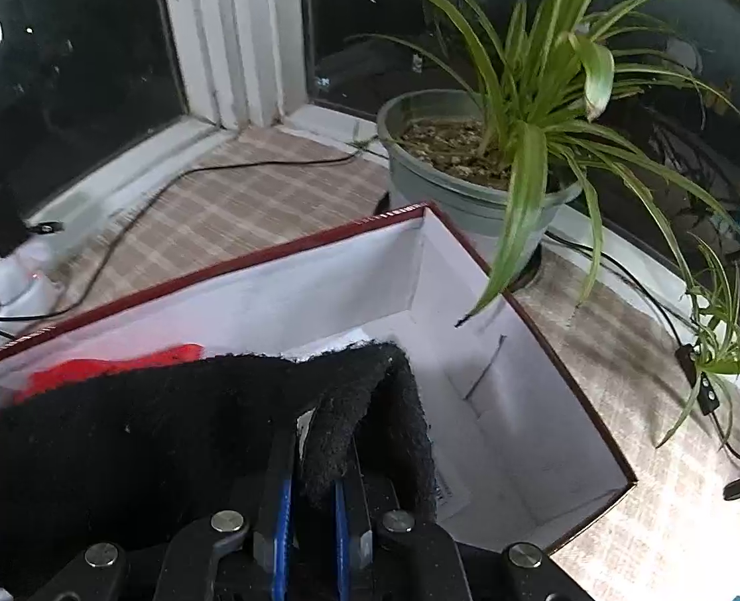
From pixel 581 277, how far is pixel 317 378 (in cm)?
32.5

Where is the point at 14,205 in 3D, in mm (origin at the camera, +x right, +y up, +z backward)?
(-294, 91, -242)

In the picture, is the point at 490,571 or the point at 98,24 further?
the point at 98,24

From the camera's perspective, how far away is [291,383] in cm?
12.5

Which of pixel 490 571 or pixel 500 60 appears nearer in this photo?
pixel 490 571

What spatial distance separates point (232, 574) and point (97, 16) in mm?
481

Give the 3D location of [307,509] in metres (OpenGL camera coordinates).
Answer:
(-0.014, -0.050, -0.087)

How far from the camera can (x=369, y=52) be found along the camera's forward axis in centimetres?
39.9

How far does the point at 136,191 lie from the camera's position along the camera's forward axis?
1.274ft

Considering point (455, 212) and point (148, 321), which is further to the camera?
point (455, 212)

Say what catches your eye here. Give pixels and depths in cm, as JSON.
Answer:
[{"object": "white-lined maroon cardboard box", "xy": [450, 285], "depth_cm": 24.0}]

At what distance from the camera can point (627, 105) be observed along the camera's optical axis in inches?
10.53

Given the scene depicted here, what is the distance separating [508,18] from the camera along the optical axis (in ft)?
0.94

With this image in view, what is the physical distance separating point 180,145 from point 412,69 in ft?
0.92

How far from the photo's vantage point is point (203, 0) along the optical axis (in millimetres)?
335

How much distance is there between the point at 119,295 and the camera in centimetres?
30.3

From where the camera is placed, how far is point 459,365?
26.0cm

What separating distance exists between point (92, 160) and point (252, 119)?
0.21 metres
